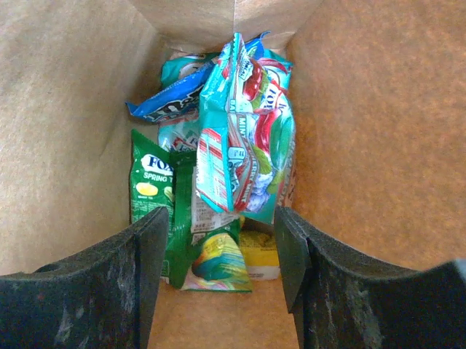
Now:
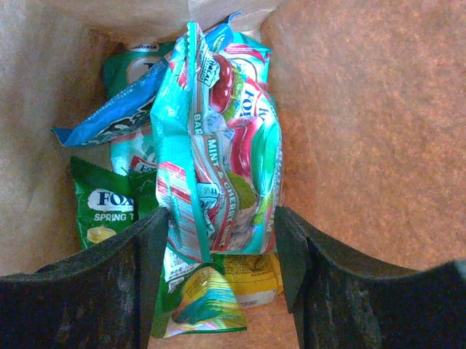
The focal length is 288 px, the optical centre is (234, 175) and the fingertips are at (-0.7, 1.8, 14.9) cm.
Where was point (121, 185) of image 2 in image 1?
[165, 158]
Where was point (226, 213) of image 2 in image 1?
[249, 173]
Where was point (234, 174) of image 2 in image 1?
[256, 147]
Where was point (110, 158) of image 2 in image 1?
[158, 136]
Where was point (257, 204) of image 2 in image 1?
[272, 174]
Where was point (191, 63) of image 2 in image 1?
[233, 61]
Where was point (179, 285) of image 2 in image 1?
[200, 240]
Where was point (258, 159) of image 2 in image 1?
[275, 141]
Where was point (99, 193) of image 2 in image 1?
[150, 157]
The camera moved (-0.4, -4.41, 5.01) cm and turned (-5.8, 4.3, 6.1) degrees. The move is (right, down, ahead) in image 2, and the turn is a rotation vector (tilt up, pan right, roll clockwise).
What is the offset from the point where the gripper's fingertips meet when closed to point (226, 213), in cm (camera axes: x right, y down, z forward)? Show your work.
Match in image 1: (249, 173)
Lens distortion: small
Without the rotation = (249, 173) rotated by (5.8, -4.3, -6.1) degrees = (226, 143)
Shift in y = 143 − 213 = -70 px
Pixels from centre = 143 − 175 = -32 px
Depth = (focal length × move down − pixels from centre × move ahead) / shift = (288 × (-4.41) − (-32) × 5.01) / (-70) = (-1270.08 − (-160.32)) / (-70) = -1109.76 / (-70) = 15.9 cm
Right of the camera = (x − centre x) × depth / focal length = (226 − 234) × 15.9 / 288 = -0.4 cm
Down from the camera = (y − centre y) × depth / focal length = (213 − 175) × 15.9 / 288 = 2.1 cm
Offset = (right, down, depth) − fingertips = (-0.4, 2.1, 15.9) − (-0.7, 1.8, 14.9) = (0.3, 0.3, 1.0) cm
Is that point where the fingertips would close? yes
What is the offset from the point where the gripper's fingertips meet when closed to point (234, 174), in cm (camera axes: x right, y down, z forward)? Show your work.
Match in image 1: (256, 147)
Lens distortion: small
Without the rotation = (256, 147) rotated by (5.8, -4.3, -6.1) degrees = (230, 116)
Shift in y = 116 − 174 = -58 px
Pixels from centre = 116 − 175 = -59 px
Depth = (focal length × move down − pixels from centre × move ahead) / shift = (288 × (-4.41) − (-59) × 5.01) / (-58) = (-1270.08 − (-295.59)) / (-58) = -974.49 / (-58) = 16.8 cm
Right of the camera = (x − centre x) × depth / focal length = (234 − 234) × 16.8 / 288 = 0.0 cm
Down from the camera = (y − centre y) × depth / focal length = (174 − 175) × 16.8 / 288 = -0.1 cm
Offset = (right, down, depth) − fingertips = (0.0, -0.1, 16.8) − (-0.7, 1.8, 14.9) = (0.7, -1.9, 1.9) cm
Is that point where the fingertips would close? no
